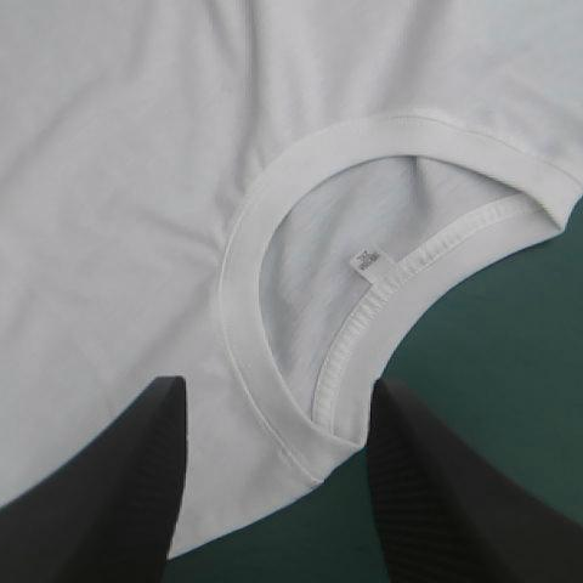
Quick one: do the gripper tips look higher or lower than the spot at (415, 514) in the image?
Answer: higher
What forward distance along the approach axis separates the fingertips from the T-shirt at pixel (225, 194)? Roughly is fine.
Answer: around 0.19 metres
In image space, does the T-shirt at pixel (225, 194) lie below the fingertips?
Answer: no
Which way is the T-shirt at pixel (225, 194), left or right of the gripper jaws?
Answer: left
